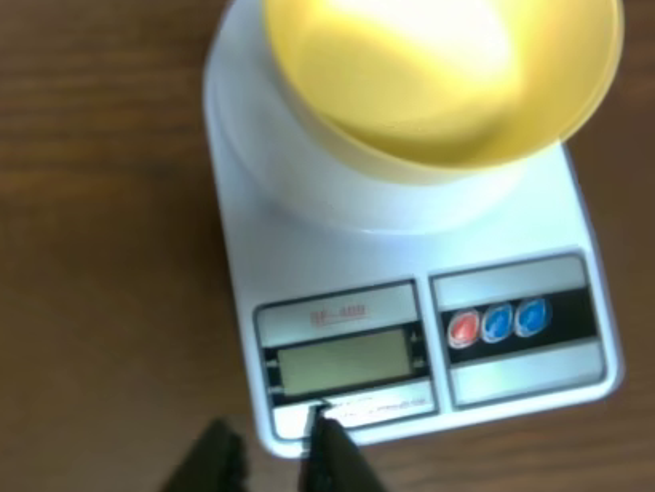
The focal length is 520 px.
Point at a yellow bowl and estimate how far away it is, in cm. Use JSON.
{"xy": [448, 69], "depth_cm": 21.1}
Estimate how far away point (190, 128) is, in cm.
24.8
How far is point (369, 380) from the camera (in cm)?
20.9
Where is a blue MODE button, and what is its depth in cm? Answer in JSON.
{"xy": [532, 312], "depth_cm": 21.4}
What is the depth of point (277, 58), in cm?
16.2
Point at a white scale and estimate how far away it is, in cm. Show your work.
Position in the image: (425, 309)
Edge pixels: (224, 227), (570, 165)
Size in pixels = √((570 - 224)² + (227 - 165)²) = 352 px
True size ≈ 15.2 cm
Depth = focal length · true size / size in pixels = 520 · 15.2 / 352 = 22.5 cm
